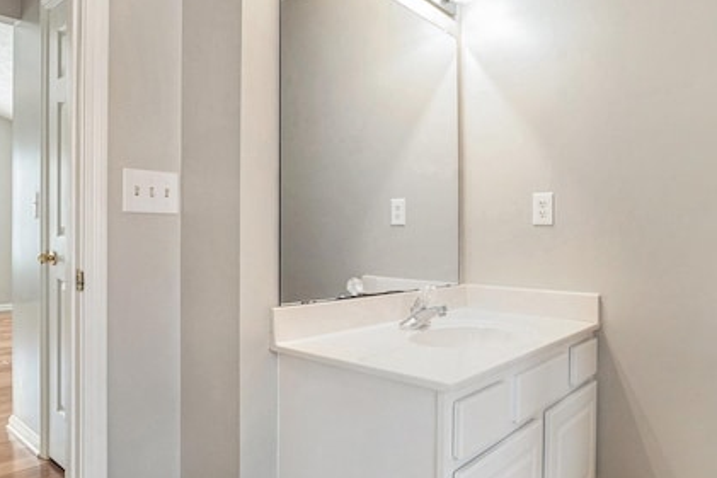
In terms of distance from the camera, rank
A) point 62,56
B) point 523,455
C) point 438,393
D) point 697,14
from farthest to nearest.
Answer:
point 62,56 > point 697,14 > point 523,455 > point 438,393

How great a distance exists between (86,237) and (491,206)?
58.8 inches

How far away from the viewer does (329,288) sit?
1.61m

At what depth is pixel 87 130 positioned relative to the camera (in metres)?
1.34

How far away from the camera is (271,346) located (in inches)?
55.8

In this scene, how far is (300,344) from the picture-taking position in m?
1.43

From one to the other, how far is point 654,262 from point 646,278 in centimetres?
6

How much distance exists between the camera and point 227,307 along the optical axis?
137cm

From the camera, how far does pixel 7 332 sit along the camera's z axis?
5155 millimetres

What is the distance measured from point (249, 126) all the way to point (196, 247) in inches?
15.5

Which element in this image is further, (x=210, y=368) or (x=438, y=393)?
(x=210, y=368)

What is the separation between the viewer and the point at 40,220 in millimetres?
2361

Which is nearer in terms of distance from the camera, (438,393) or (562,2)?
(438,393)

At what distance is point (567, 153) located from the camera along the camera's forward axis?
188 cm

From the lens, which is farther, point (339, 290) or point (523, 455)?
point (339, 290)

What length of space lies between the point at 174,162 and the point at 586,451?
5.51ft

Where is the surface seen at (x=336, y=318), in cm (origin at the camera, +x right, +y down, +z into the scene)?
(-7, 25, 158)

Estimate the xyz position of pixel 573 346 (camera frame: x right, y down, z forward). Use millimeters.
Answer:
(702, 352, 1663)

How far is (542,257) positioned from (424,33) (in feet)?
3.33

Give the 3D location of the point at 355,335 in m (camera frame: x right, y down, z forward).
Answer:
(-0.01, 0.30, 1.57)

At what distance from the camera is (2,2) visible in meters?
2.49

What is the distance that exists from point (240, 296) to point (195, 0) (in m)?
0.90

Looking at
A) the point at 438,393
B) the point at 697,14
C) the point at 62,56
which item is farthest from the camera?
the point at 62,56
